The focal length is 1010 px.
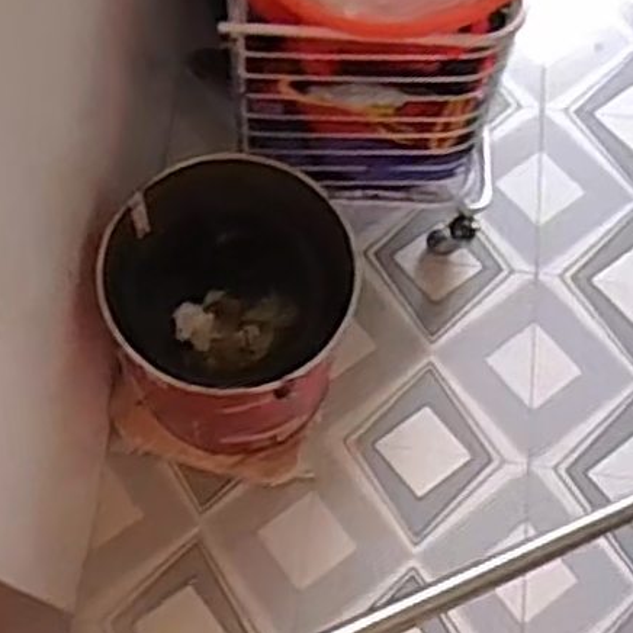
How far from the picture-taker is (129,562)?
1.381 metres

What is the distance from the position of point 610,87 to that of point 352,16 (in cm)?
85.5

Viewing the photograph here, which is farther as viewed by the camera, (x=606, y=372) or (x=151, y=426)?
(x=606, y=372)

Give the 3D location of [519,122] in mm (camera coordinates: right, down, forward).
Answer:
(332, -320, 1693)

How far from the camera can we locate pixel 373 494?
4.773 feet

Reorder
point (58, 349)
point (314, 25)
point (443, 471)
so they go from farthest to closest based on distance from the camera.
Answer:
point (443, 471), point (58, 349), point (314, 25)

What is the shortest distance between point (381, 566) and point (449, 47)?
71.8cm

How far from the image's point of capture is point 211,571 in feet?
4.576

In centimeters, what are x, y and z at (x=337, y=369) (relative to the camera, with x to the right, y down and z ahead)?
(3.0, 7.9, 151.0)

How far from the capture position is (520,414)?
5.020ft

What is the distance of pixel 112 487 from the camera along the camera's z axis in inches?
55.06

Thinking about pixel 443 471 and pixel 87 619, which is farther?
pixel 443 471

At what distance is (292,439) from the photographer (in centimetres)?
141.7

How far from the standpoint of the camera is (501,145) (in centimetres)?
167.1

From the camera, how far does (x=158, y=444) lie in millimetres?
1409

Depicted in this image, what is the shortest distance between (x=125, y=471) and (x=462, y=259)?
60.5 centimetres

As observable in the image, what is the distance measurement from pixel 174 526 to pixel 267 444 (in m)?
0.175

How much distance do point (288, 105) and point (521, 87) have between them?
0.630 metres

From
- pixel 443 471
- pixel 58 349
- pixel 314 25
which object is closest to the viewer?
pixel 314 25

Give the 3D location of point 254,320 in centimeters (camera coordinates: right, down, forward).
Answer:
(-8.7, 0.5, 142.0)

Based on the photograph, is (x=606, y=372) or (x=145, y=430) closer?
(x=145, y=430)

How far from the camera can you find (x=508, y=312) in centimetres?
157.6

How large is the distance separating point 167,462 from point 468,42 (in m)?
0.699
